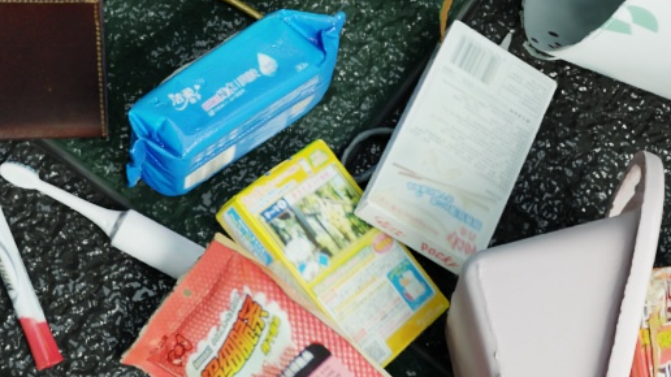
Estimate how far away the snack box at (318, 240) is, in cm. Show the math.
Edge pixels: (264, 174), (401, 352)
Actual size across the view: about 14.2 cm
Size in pixels = sqrt((401 - 264)^2 + (352 - 174)^2) = 225 px
Focal length: about 1190 px
Distance = focal length * actual size / size in pixels = 1190 * 14.2 / 225 = 75.1 cm
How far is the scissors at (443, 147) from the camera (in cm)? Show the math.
Edge pixels: (509, 51), (411, 248)
Actual size across the view: about 15.0 cm
Size in pixels = sqrt((509 - 411)^2 + (248 - 51)^2) = 220 px
Distance = focal length * actual size / size in pixels = 1190 * 15.0 / 220 = 81.1 cm
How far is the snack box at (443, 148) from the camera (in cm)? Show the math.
Edge pixels: (506, 49), (409, 248)
Actual size across the view: about 14.5 cm
Size in pixels = sqrt((506 - 409)^2 + (248 - 49)^2) = 221 px
Distance = focal length * actual size / size in pixels = 1190 * 14.5 / 221 = 78.1 cm
